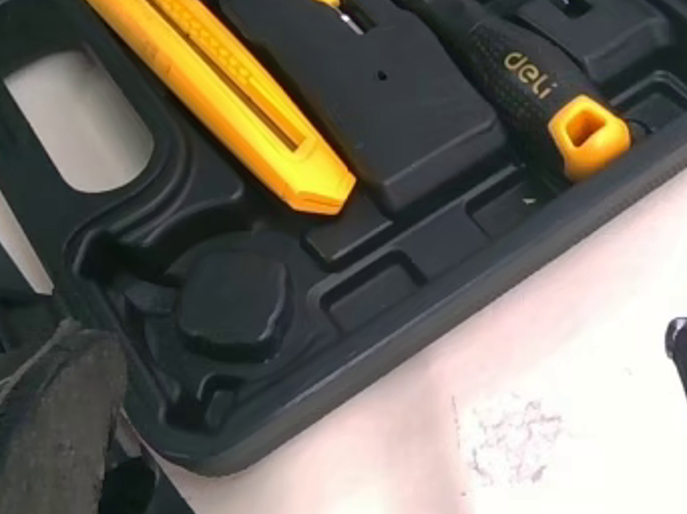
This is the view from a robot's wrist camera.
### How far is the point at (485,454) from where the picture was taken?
Approximately 18.4 cm

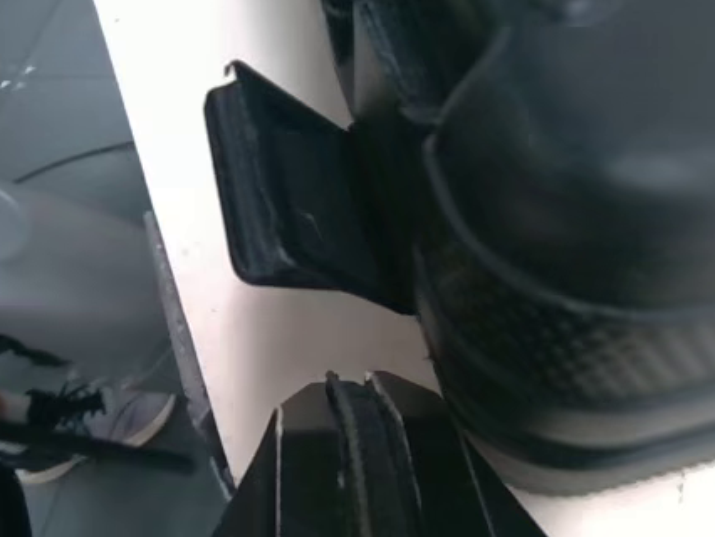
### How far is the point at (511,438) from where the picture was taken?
Approximately 7.9 cm

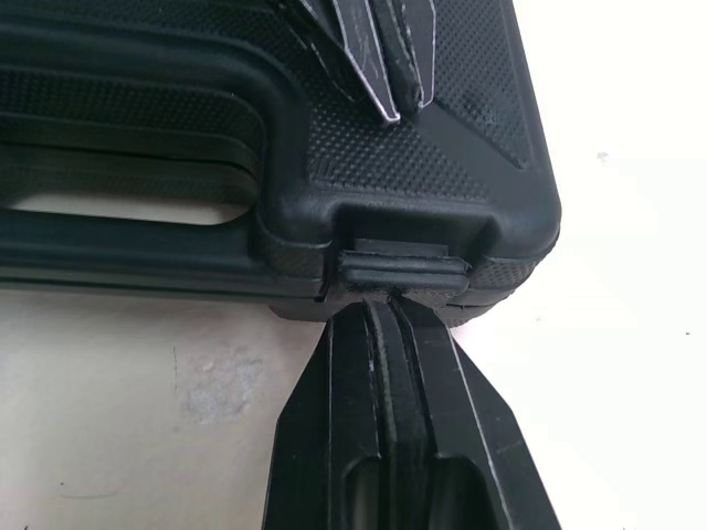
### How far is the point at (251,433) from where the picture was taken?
Approximately 11.7 cm

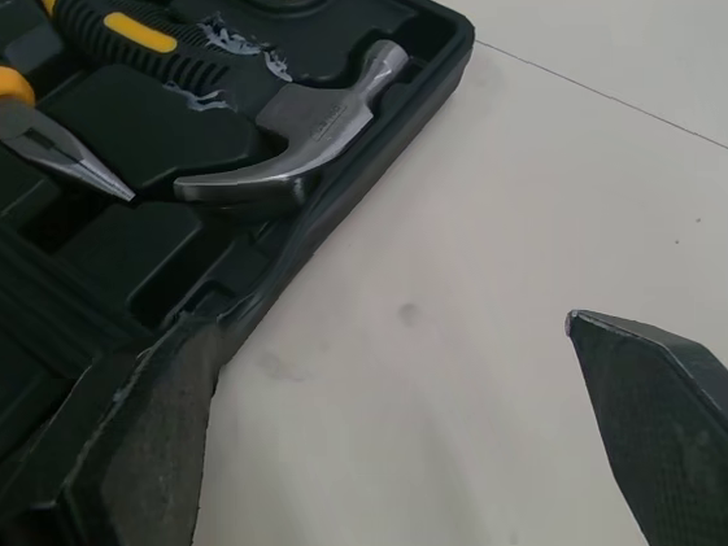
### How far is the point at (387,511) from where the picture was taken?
Approximately 14.9 cm

